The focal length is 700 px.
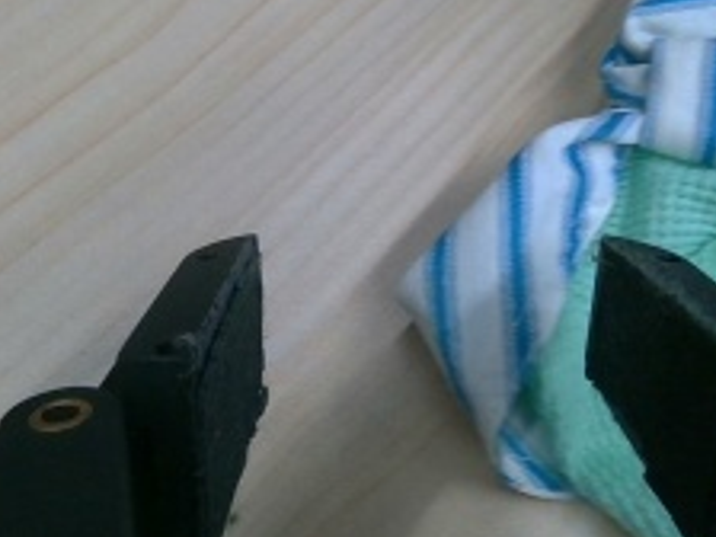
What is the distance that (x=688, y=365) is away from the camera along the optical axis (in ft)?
0.244

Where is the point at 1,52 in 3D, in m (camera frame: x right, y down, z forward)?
(-0.082, -0.050, 0.158)

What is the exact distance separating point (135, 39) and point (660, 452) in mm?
141

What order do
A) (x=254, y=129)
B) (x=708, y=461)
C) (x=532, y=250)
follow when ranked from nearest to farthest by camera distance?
(x=708, y=461), (x=532, y=250), (x=254, y=129)

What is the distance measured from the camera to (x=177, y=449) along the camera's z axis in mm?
71

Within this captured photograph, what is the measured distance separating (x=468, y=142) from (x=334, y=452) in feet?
0.244

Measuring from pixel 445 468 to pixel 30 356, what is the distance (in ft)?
0.265

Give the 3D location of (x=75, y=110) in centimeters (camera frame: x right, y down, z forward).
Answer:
(-6.3, -3.5, 15.3)

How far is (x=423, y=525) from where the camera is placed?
4.91 inches

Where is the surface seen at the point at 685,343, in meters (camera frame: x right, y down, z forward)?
(0.036, 0.008, 0.075)

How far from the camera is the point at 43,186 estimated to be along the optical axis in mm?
145

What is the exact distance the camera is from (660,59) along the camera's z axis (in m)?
0.133

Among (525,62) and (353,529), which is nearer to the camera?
(353,529)

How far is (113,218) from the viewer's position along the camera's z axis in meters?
0.144

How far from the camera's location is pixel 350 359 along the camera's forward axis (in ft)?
0.444

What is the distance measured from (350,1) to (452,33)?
27 millimetres

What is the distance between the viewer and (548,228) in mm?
120

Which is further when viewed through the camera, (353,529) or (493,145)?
(493,145)

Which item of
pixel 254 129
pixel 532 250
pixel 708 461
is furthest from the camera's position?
pixel 254 129

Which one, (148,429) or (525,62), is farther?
(525,62)

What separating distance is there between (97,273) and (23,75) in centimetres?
5.3

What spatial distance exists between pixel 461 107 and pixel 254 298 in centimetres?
8.4

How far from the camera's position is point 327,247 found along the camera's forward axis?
0.473 feet
